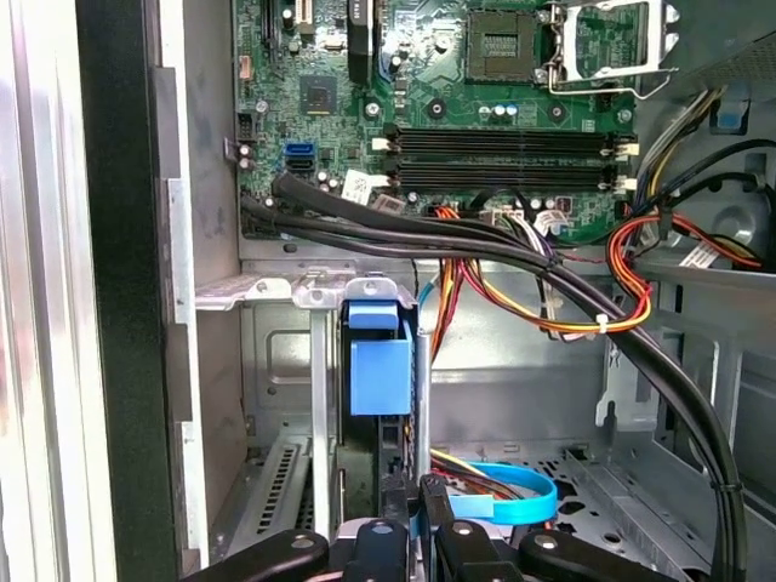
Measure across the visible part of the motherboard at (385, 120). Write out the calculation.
Physical size ≈ 24.1 cm
Edge pixels: (237, 120), (632, 120)
Apparent size = 632 - 237 = 395 px
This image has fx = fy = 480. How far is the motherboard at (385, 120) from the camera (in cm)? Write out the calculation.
Depth = focal length × physical size / apparent size = 480 × 24.1 / 395 = 29.3 cm
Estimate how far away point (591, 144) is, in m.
0.294
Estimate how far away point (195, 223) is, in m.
0.225
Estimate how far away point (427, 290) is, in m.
0.252
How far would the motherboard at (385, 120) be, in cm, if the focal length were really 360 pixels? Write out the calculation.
Depth = focal length × physical size / apparent size = 360 × 24.1 / 395 = 22.0 cm
